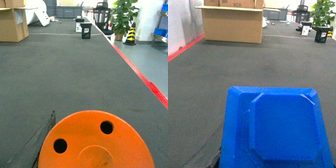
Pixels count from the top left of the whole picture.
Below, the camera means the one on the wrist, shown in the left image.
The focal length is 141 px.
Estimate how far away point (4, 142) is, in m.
0.34
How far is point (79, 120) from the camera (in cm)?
7.0
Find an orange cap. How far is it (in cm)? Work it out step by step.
Position in the image: (94, 141)
Edge pixels: (45, 139), (142, 139)
Size in pixels = 142 - 45 = 97 px
Physical size ≈ 4.9 cm
Distance = focal length × physical size / size in pixels = 141 × 4.9 / 97 = 7.1 cm
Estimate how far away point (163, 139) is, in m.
0.36
